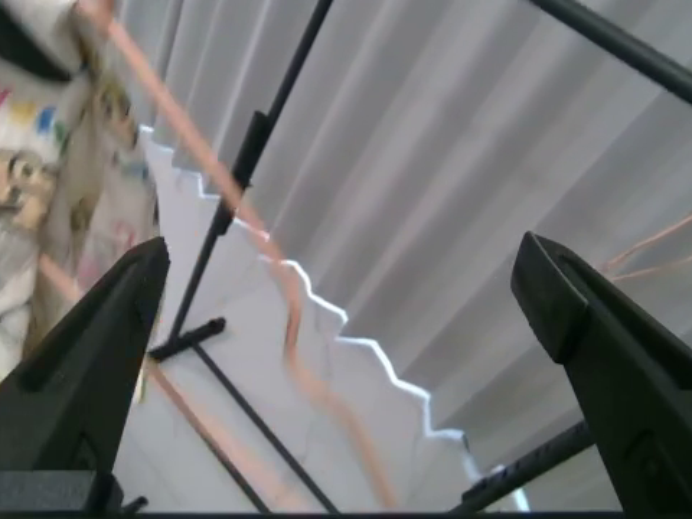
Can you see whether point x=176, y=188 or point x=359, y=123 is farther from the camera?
point x=176, y=188
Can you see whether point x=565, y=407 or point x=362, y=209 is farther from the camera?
point x=362, y=209
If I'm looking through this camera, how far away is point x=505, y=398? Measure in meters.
1.38 m
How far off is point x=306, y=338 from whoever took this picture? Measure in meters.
1.52 m
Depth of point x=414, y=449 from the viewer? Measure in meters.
1.42 m
